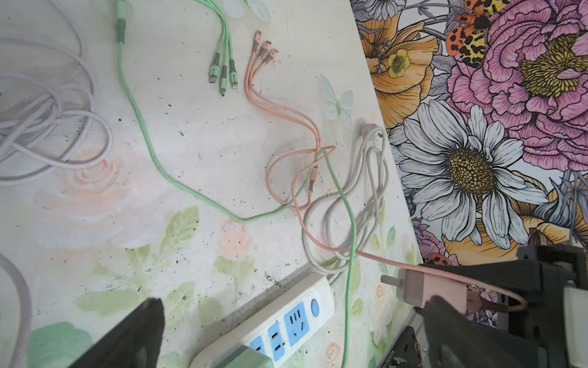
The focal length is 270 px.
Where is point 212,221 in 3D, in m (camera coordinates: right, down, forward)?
(-0.092, 0.038, 0.307)

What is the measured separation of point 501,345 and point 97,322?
1.006 feet

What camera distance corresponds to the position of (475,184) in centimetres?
60.0

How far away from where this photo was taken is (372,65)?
2.289 feet

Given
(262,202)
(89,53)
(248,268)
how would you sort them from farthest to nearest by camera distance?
(262,202) > (248,268) > (89,53)

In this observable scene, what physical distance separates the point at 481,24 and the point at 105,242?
70.9cm

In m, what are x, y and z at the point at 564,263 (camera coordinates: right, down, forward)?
(0.194, 0.053, 0.196)

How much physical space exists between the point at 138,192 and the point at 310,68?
0.343 metres

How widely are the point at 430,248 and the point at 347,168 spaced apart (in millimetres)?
376

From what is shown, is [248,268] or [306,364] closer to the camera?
[248,268]

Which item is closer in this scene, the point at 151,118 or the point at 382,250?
the point at 151,118

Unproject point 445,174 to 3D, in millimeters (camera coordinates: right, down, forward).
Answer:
(362, -24, 638)

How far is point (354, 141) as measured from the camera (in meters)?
0.530

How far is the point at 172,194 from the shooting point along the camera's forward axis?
0.282m

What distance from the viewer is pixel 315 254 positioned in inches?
16.11

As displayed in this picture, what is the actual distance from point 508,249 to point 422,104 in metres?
0.352

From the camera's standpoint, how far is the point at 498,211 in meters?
0.584

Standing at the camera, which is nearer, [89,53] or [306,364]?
[89,53]

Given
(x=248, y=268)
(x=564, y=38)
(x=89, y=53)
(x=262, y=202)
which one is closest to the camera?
(x=89, y=53)

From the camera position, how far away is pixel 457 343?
0.080m

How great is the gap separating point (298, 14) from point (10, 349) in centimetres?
52.8

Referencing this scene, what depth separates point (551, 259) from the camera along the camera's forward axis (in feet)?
0.665

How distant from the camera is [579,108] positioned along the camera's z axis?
1.511 ft
